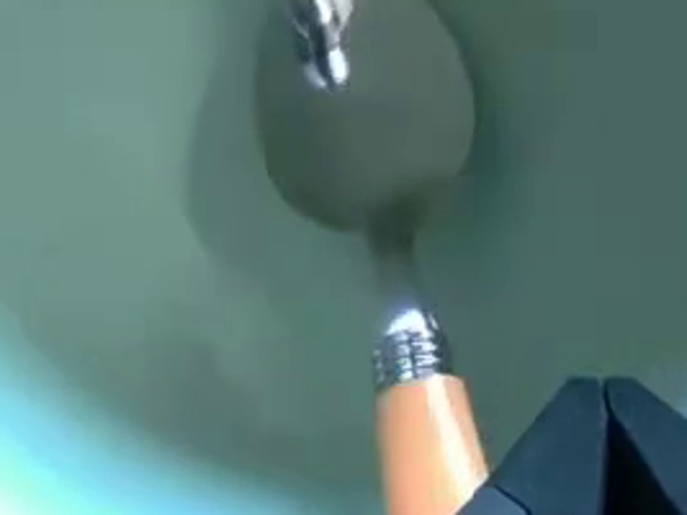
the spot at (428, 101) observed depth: 6.8 inches
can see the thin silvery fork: No
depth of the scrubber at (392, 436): Not visible
